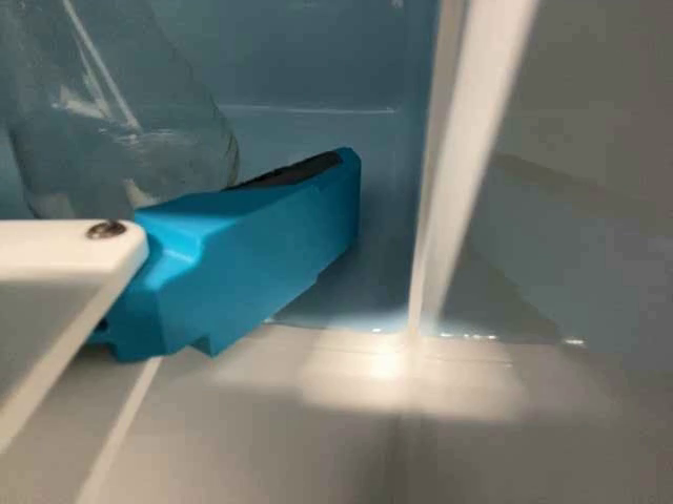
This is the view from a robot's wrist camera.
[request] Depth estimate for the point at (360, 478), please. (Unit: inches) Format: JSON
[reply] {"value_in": 4.8}
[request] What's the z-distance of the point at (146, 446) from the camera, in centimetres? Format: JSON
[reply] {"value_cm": 13.5}
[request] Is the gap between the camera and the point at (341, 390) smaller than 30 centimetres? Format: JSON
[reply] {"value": true}
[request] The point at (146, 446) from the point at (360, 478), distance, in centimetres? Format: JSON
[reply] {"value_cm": 6.3}
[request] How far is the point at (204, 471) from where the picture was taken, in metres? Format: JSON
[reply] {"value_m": 0.129}
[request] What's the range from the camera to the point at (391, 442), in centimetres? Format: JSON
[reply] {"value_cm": 12.8}
